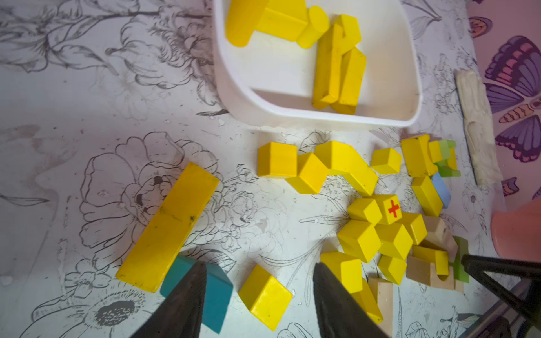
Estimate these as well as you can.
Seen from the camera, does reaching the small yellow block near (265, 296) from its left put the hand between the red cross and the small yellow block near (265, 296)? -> No.
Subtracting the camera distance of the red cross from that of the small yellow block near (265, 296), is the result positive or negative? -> Negative.
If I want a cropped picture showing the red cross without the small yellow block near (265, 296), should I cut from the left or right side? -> Left.
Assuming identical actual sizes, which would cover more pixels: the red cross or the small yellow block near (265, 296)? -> The small yellow block.
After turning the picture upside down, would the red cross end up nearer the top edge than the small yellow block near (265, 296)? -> No.
